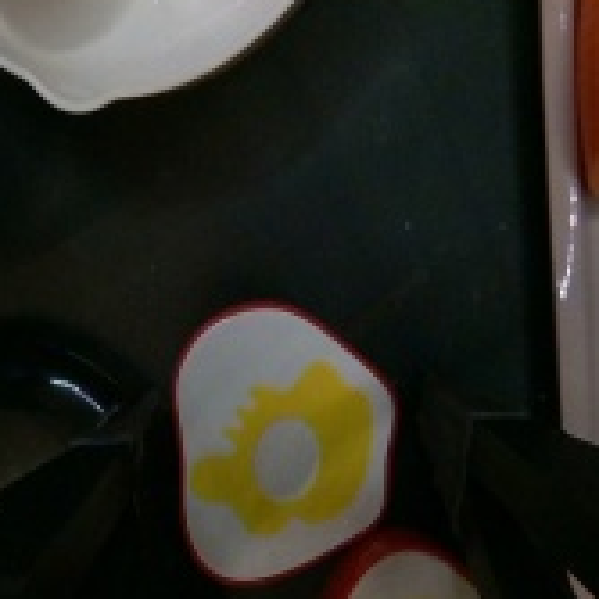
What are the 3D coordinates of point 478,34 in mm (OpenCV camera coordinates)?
(42, -47, 139)

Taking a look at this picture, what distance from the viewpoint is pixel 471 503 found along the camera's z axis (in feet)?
0.405

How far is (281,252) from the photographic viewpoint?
0.148 meters

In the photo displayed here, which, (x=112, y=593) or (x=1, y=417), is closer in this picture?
(x=112, y=593)

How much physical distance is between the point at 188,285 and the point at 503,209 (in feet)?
0.269

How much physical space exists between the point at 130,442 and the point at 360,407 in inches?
2.09

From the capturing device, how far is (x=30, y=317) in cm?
15.3

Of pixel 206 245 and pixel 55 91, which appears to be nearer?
pixel 55 91

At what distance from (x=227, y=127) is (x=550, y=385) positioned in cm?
9.7

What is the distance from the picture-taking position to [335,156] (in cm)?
14.4

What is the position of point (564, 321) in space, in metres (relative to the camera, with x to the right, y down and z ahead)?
(0.062, 0.004, 0.136)

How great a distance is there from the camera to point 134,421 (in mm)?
120

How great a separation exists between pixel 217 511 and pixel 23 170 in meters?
0.085

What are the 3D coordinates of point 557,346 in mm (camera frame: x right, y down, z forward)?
(62, 9, 138)

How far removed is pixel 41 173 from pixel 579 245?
135 millimetres

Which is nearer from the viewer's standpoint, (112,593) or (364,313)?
(112,593)

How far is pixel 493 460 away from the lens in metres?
0.111

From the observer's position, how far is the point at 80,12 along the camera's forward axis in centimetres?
13.1

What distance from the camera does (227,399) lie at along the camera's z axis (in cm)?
12.7

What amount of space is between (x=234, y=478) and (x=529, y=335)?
0.263ft

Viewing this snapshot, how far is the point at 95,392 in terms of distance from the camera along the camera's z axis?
15.1 cm
